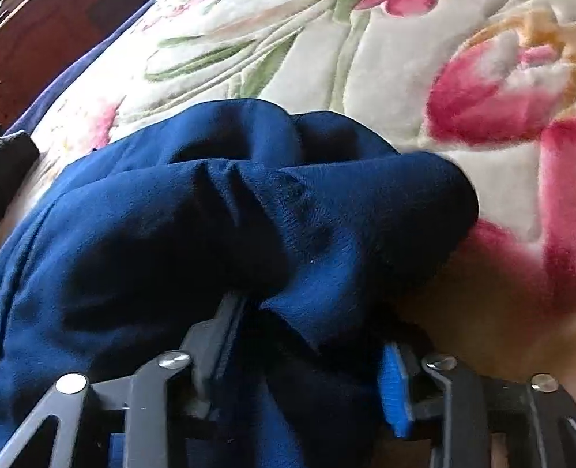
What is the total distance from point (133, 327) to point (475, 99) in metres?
0.168

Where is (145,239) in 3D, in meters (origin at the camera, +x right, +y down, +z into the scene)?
(-0.045, 0.002, 0.109)

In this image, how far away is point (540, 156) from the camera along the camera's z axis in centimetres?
11.8

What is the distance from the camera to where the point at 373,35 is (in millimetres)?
201

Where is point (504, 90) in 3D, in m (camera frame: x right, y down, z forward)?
(0.101, -0.065, 0.138)

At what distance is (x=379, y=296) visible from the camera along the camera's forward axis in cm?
9.7

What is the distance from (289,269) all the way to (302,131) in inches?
2.26

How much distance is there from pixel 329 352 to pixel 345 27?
0.704ft

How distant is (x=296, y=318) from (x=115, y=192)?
0.077 m

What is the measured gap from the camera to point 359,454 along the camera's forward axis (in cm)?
9.6

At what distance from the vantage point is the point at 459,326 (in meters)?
0.109

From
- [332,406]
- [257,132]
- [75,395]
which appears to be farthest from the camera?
[257,132]

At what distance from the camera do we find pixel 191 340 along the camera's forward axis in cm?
8.7

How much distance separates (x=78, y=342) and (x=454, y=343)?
129 millimetres

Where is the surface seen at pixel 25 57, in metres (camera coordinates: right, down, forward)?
(-0.817, -0.508, 0.800)

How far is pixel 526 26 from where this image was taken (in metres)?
0.150

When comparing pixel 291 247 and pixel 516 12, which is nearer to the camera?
pixel 291 247

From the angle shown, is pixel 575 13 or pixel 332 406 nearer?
pixel 332 406

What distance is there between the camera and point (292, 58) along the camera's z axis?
0.737 feet

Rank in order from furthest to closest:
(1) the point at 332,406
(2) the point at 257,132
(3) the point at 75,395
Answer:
1. (2) the point at 257,132
2. (1) the point at 332,406
3. (3) the point at 75,395

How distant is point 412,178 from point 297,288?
0.147ft

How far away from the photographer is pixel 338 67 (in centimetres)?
19.7
